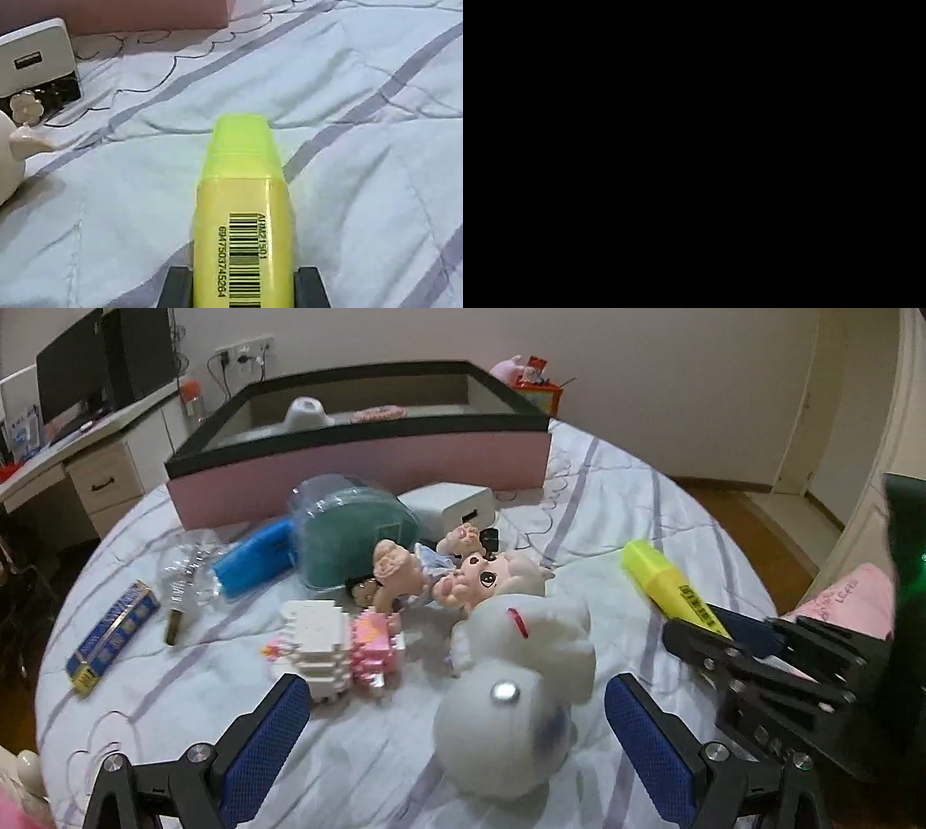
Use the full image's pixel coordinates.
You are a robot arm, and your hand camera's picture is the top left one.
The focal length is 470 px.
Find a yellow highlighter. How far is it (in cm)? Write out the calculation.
Pixel: (244, 299)
Opposite edges: (192, 286), (293, 286)
Span in the image = 293 - 192 = 101 px
True span ≈ 2.4 cm
Depth = focal length · true span / span in the image = 470 · 2.4 / 101 = 11.2 cm
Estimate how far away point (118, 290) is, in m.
0.123
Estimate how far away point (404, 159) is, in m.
0.150
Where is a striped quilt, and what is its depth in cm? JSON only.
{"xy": [401, 132], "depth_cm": 16.0}
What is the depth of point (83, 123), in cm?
17.9
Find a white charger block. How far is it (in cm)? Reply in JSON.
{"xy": [30, 56], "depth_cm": 18.3}
